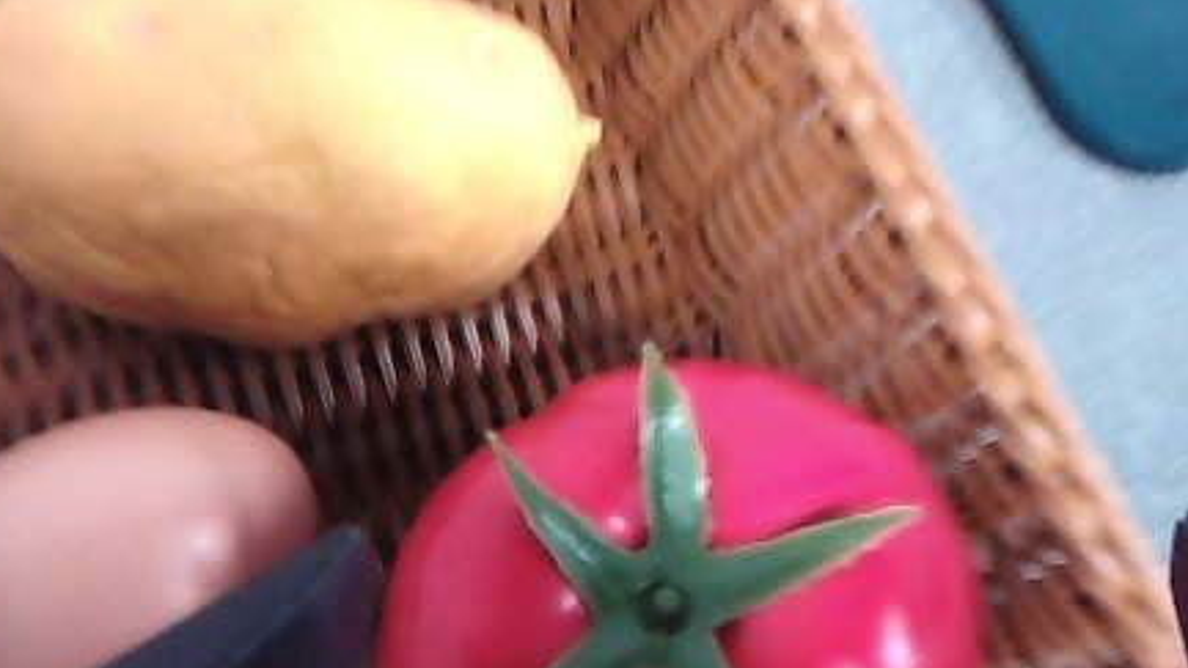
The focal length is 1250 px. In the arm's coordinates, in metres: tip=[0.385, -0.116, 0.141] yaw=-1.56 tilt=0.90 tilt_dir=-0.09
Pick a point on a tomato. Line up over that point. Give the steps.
Tomato: at (680, 639)
Where the gripper would land: (753, 637)
Error right in the picture ≈ -0.009 m
Error up in the picture ≈ 0.000 m
Picture right, in the arm's axes = (cos(yaw), sin(yaw)) = (cos(-1.56), sin(-1.56)) = (0.011, -1.000)
Picture up, in the arm's axes = (-sin(yaw), cos(yaw)) = (1.000, 0.011)
Move = error right · picture right + error up · picture up = -0.009 · (0.011, -1.000) + 0.000 · (1.000, 0.011) = (0.000, 0.009) m
Target = tip + move = (0.385, -0.116) + (0.000, 0.009) = (0.385, -0.107) m
Distance to move = √(0.000² + 0.009²) = 0.009 m
Lined up before the move (within 0.02 m)? 0.009 < 0.02, so yes
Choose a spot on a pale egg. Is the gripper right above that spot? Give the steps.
Pale egg: at (83, 551)
Where the gripper would land: (753, 637)
Error right in the picture ≈ -0.089 m
Error up in the picture ≈ 0.016 m
Picture right, in the arm's axes = (cos(yaw), sin(yaw)) = (cos(-1.56), sin(-1.56)) = (0.011, -1.000)
Picture up, in the arm's axes = (-sin(yaw), cos(yaw)) = (1.000, 0.011)
Move = error right · picture right + error up · picture up = -0.089 · (0.011, -1.000) + 0.016 · (1.000, 0.011) = (0.015, 0.089) m
Target = tip + move = (0.385, -0.116) + (0.015, 0.089) = (0.400, -0.027) m
Distance to move = √(0.015² + 0.089²) = 0.090 m
Lined up (within 0.02 m)? 0.090 ≥ 0.02, so no
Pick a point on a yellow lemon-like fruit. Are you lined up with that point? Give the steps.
Yellow lemon-like fruit: at (265, 130)
Where the gripper would land: (753, 637)
Error right in the picture ≈ -0.071 m
Error up in the picture ≈ 0.072 m
Picture right, in the arm's axes = (cos(yaw), sin(yaw)) = (cos(-1.56), sin(-1.56)) = (0.011, -1.000)
Picture up, in the arm's axes = (-sin(yaw), cos(yaw)) = (1.000, 0.011)
Move = error right · picture right + error up · picture up = -0.071 · (0.011, -1.000) + 0.072 · (1.000, 0.011) = (0.071, 0.072) m
Target = tip + move = (0.385, -0.116) + (0.071, 0.072) = (0.456, -0.044) m
Distance to move = √(0.071² + 0.072²) = 0.101 m
Lined up (within 0.02 m)? 0.101 ≥ 0.02, so no
